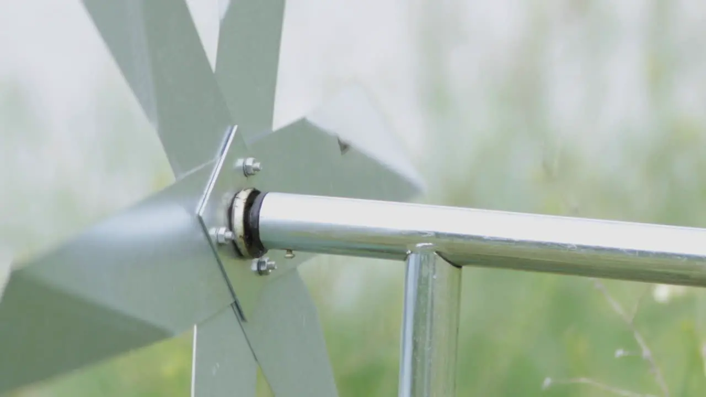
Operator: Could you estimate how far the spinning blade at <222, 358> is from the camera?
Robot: 22.2 inches
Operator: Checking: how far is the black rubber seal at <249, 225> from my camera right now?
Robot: 22.0 inches
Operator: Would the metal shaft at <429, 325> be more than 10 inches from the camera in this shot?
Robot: yes
